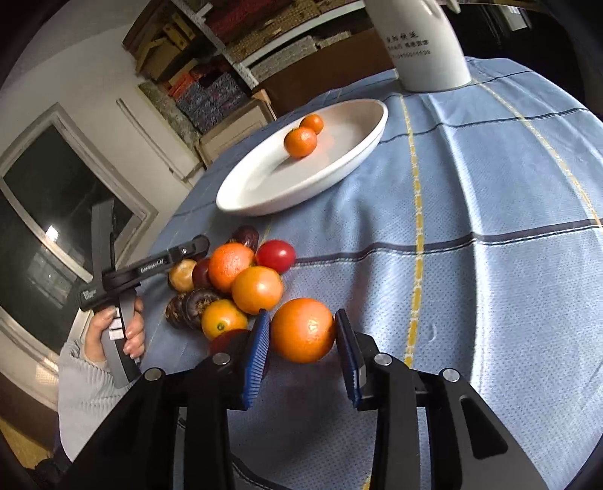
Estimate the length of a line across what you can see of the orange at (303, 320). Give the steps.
Actual size ≈ 3.4 cm
Edges: (303, 297), (303, 363)
Size in pixels = 363 - 297 = 66 px
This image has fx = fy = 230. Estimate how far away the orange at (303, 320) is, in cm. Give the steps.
Depth = focal length · actual size / size in pixels = 230 · 3.4 / 66 = 11.8 cm
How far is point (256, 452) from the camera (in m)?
0.105
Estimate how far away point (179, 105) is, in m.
1.253
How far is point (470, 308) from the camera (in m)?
0.099
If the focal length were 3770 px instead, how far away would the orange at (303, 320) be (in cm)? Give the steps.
Depth = focal length · actual size / size in pixels = 3770 · 3.4 / 66 = 194.2 cm
